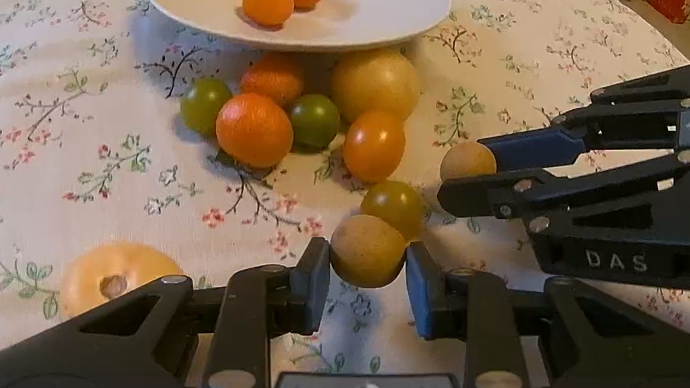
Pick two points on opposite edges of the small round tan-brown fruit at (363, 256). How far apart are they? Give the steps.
Real size ≈ 2.5 cm
Opposite edges: (350, 284), (382, 220)
Size in the image = √((382 − 350)² + (284 − 220)²) = 72 px
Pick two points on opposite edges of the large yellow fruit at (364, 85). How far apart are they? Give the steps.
Real size ≈ 4.8 cm
Opposite edges: (332, 87), (419, 83)
Size in the image = √((419 − 332)² + (87 − 83)²) = 87 px
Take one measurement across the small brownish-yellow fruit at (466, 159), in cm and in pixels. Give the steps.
Real size ≈ 2.4 cm
Opposite edges: (440, 164), (493, 155)
Size in the image = √((493 − 440)² + (164 − 155)²) = 54 px
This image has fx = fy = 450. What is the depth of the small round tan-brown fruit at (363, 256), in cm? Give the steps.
Distance = focal length × real size / size in the image = 450 × 2.5 / 72 = 15.6 cm
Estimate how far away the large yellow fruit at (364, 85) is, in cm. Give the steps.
Distance = focal length × real size / size in the image = 450 × 4.8 / 87 = 24.8 cm
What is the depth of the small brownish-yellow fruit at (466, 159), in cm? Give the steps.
Distance = focal length × real size / size in the image = 450 × 2.4 / 54 = 20.0 cm
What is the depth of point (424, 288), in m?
0.112
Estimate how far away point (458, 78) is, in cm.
29.8
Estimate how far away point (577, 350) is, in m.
0.063
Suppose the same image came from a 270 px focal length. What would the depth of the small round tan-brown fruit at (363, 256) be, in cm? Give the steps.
Distance = focal length × real size / size in the image = 270 × 2.5 / 72 = 9.4 cm
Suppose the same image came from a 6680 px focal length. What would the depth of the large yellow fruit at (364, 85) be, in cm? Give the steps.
Distance = focal length × real size / size in the image = 6680 × 4.8 / 87 = 368.6 cm
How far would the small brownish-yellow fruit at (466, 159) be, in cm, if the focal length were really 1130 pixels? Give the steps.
Distance = focal length × real size / size in the image = 1130 × 2.4 / 54 = 50.2 cm
